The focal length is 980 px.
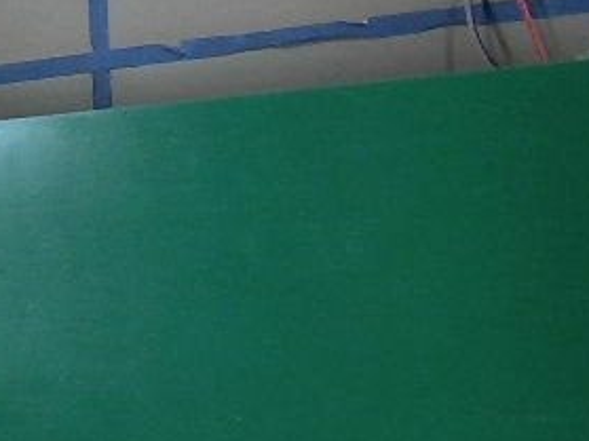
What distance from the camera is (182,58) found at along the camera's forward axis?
48.2 centimetres

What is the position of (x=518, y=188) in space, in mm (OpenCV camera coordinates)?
(84, -11, 383)

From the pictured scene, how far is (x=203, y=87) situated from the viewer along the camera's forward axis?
479 mm

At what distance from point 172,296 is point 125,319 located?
2.2 cm

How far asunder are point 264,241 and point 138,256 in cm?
5.4

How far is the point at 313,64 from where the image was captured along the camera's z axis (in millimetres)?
471

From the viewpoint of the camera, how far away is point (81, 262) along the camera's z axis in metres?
0.408

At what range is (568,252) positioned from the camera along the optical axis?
379 mm

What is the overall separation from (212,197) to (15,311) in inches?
3.90

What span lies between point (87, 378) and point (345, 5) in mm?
210

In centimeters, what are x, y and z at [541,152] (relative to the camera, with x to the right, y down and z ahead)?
(9.2, -2.5, 38.3)

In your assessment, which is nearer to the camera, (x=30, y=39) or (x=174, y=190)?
(x=174, y=190)

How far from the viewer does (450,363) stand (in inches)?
14.99

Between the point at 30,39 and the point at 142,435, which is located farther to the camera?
the point at 30,39

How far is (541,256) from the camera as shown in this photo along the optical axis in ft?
1.247

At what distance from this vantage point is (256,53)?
477 millimetres

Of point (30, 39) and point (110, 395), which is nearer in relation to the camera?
point (110, 395)

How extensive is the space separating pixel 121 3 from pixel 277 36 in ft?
0.267

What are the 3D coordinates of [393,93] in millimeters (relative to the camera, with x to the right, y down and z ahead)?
(38, -49, 392)

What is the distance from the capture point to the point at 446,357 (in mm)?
381

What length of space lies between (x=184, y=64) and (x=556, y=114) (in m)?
0.184
